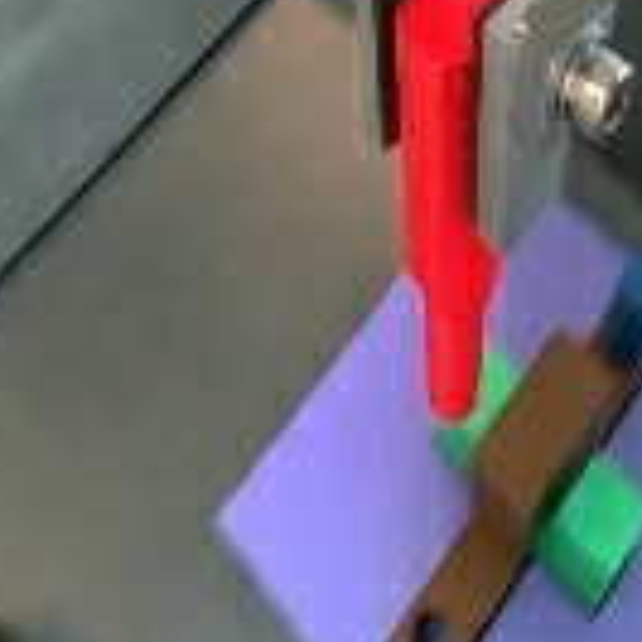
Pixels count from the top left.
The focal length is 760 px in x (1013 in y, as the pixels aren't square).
Estimate how far from the lens the spot at pixel <591, 311> is. (in centimetres) Reply in plain English. -> I'd estimate 39.6 centimeters.
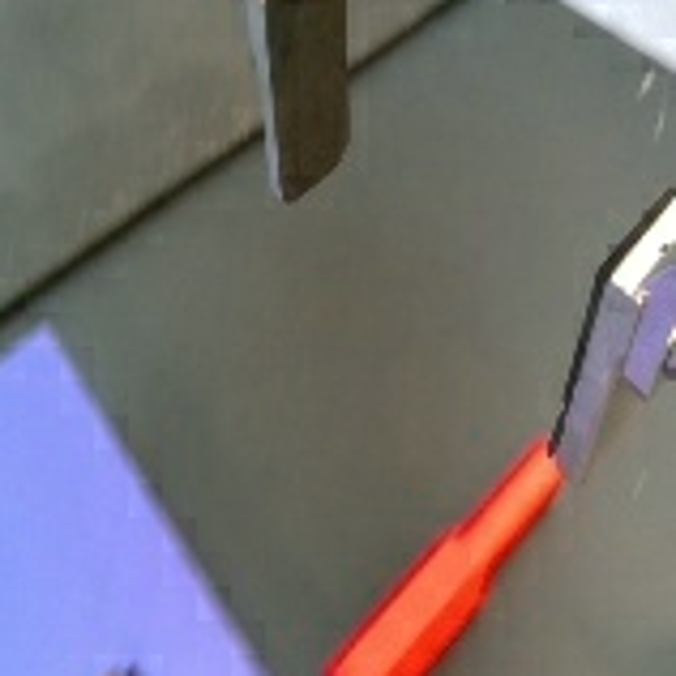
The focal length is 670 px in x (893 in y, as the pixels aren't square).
Estimate how far from the lens the spot at pixel <169, 404> is. (in centimetres) Reply in plain English. -> I'd estimate 28.0 centimeters.
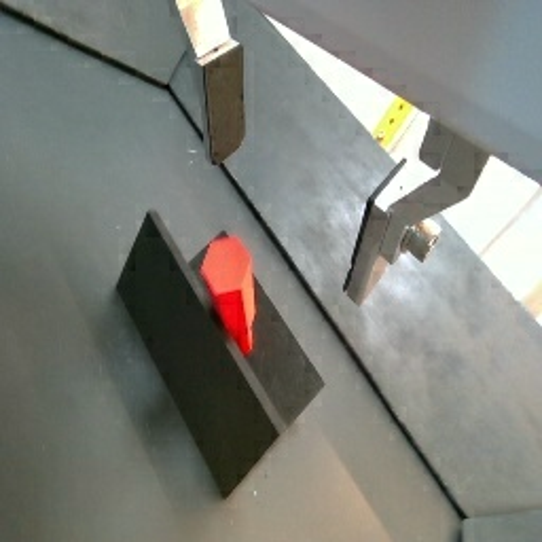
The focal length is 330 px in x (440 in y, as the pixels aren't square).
Estimate how far from the lens the spot at pixel <219, 265> is. (in centimetres) Reply in plain English. -> I'd estimate 14.9 centimeters.
